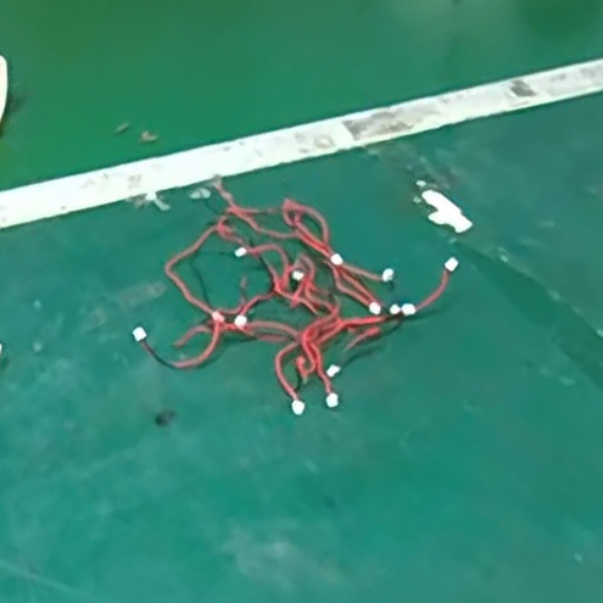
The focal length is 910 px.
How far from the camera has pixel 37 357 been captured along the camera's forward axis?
448 millimetres

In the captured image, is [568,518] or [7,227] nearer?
[568,518]

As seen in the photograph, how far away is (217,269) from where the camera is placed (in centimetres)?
50.2

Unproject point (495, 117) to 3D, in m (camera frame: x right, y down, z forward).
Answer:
(0.135, -0.128, 0.644)

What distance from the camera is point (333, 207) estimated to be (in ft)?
1.785

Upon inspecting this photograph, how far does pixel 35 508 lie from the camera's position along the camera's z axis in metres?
0.380

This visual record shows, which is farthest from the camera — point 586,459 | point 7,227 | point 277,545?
point 7,227

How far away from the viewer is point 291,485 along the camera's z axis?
39.5 centimetres

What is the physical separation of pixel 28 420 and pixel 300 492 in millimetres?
132

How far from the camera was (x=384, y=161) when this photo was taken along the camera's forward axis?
59.3 cm

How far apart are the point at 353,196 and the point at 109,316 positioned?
173 millimetres

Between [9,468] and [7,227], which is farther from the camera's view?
[7,227]

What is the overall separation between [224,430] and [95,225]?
0.178m

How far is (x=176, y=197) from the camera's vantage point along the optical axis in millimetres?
550

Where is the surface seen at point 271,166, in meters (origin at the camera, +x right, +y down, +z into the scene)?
(-0.021, -0.088, 0.592)

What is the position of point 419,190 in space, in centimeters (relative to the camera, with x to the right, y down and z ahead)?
(7.3, -6.9, 57.2)

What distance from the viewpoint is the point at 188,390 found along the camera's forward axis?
0.434 m

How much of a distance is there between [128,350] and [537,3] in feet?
2.672

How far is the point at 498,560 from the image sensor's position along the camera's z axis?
0.369 meters

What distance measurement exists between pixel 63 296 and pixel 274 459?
0.159 metres

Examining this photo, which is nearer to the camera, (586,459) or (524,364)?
(586,459)

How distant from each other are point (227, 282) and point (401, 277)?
0.094 meters

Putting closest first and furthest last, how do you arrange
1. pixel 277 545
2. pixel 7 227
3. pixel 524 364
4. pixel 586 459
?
pixel 277 545
pixel 586 459
pixel 524 364
pixel 7 227
